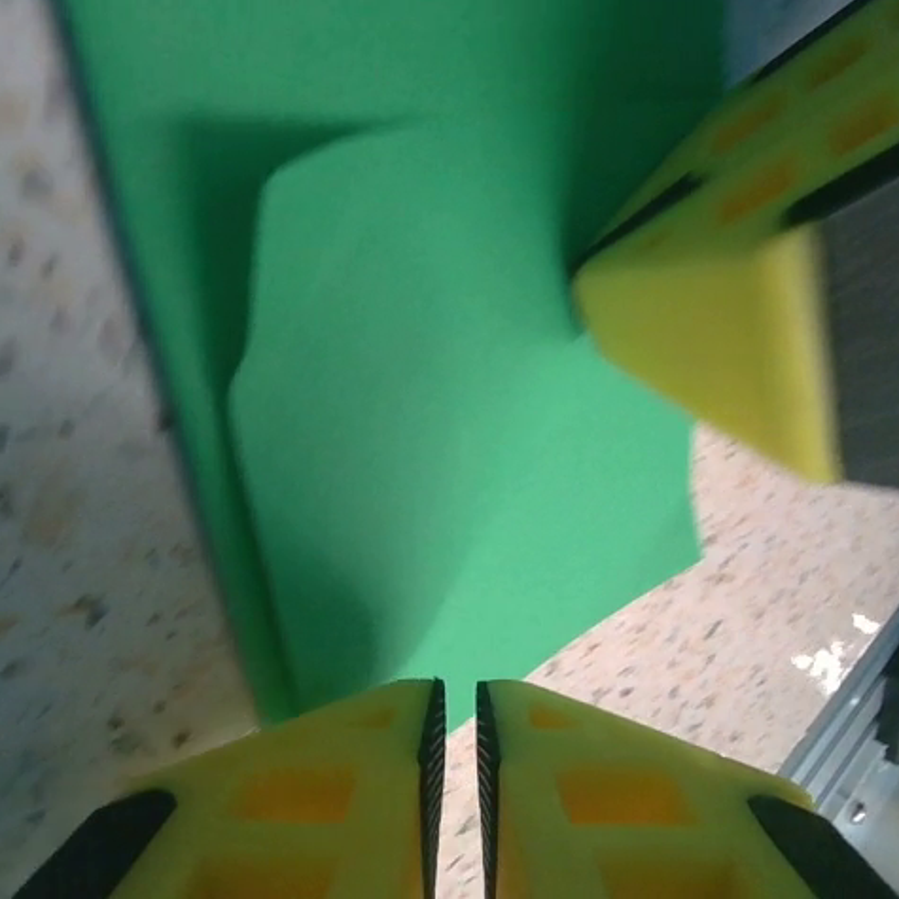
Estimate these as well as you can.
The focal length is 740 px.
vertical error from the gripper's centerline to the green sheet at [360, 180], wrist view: Up by 0.06 m
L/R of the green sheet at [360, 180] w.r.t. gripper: Left
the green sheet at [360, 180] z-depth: 0.08 m
